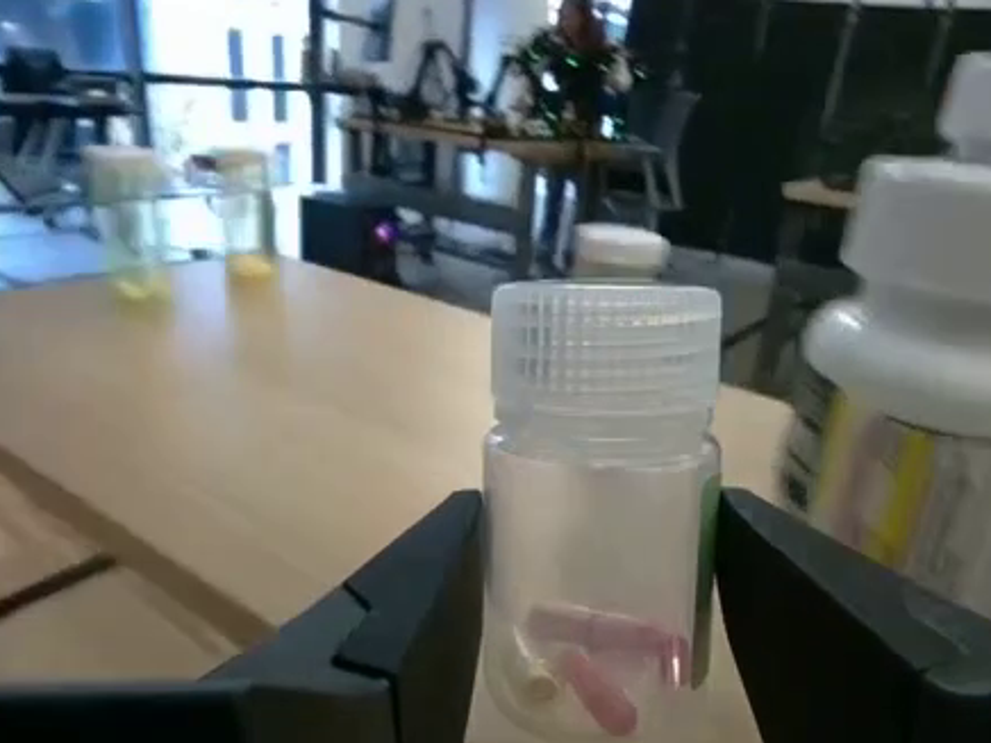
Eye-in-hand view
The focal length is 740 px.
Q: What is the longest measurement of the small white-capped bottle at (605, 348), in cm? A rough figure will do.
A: 6cm end to end.
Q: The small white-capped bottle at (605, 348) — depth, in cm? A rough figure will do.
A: Close to 9cm.
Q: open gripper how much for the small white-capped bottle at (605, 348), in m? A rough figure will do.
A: Somewhere near 0.03m.
